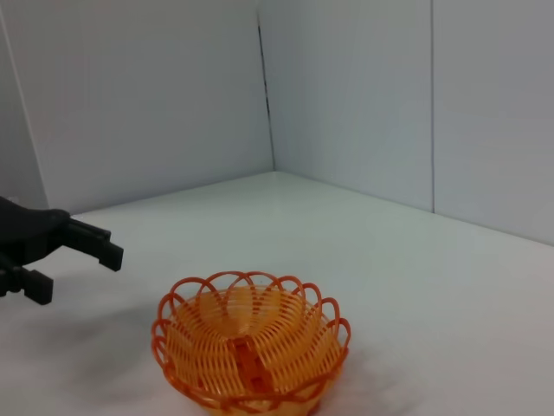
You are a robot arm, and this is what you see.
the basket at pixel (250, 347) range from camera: 15 in
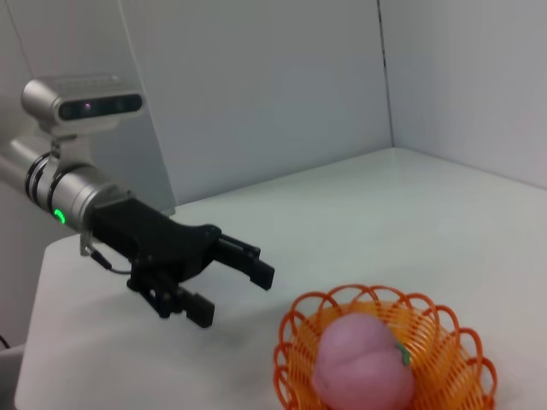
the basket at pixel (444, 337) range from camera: 14 in
